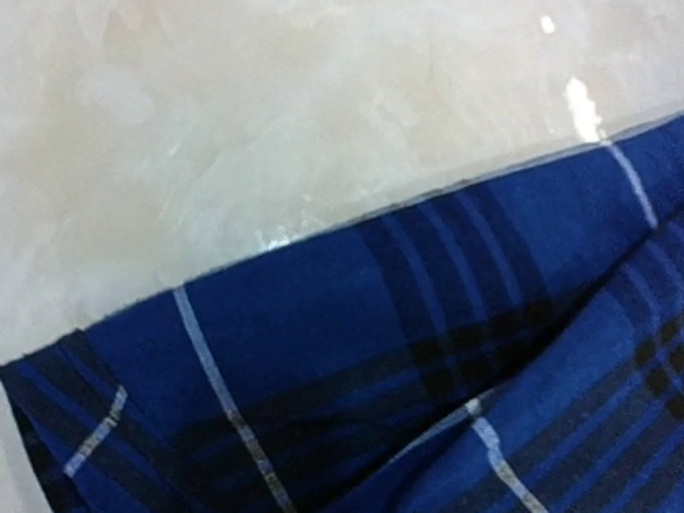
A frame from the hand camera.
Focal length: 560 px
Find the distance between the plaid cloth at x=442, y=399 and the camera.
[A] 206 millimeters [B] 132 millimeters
[B] 132 millimeters
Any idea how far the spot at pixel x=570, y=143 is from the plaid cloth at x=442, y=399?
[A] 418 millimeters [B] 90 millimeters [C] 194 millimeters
[B] 90 millimeters
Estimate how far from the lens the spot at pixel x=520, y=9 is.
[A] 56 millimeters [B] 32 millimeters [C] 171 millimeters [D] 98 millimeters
[C] 171 millimeters
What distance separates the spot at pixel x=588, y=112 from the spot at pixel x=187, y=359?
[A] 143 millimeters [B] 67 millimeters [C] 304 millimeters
[A] 143 millimeters
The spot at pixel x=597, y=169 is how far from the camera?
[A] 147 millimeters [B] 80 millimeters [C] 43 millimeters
[A] 147 millimeters
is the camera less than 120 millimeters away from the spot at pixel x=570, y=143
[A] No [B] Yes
[A] No
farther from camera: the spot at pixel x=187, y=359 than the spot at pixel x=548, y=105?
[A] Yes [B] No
[B] No
